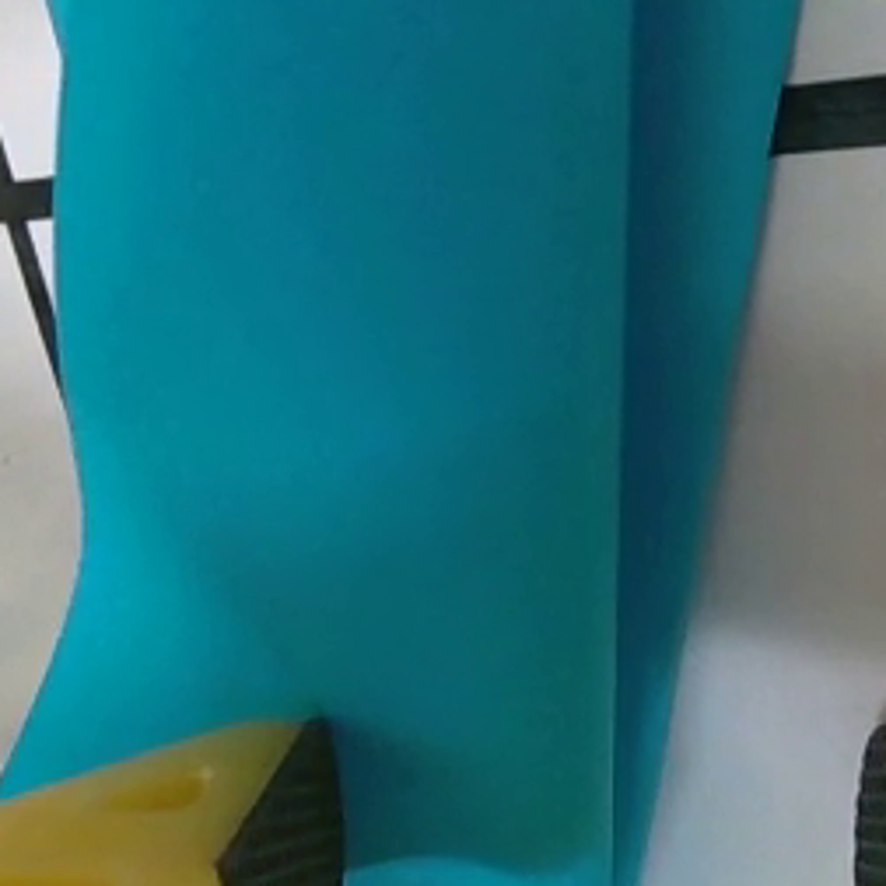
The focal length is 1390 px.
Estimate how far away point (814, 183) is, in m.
0.08
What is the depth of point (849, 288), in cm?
8.1
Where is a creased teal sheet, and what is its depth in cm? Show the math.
Location: (393, 485)
Endpoints: (60, 180), (742, 301)
Span in the image = √((742 − 60)² + (301 − 180)²) = 693 px
True span ≈ 4.1 cm
Depth = focal length × true span ÷ span in the image = 1390 × 4.1 ÷ 693 = 8.2 cm
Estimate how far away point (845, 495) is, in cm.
8.6
